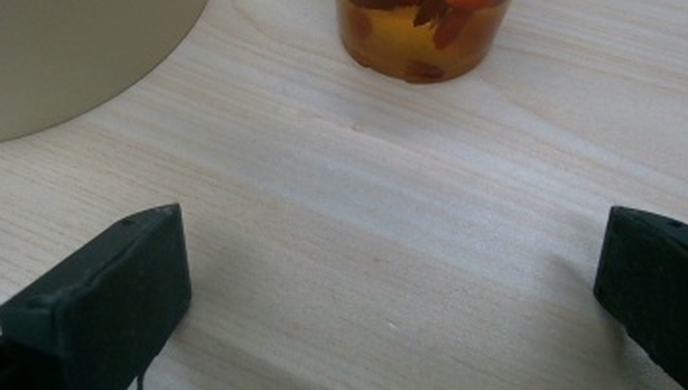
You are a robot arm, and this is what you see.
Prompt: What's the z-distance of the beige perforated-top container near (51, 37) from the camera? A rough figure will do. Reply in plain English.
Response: Measured from the camera, the beige perforated-top container near (51, 37) is 4 in away.

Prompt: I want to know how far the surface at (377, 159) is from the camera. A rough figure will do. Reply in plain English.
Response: Looking through the camera, the surface at (377, 159) is about 4 in away.

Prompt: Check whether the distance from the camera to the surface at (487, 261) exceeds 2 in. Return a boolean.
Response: True

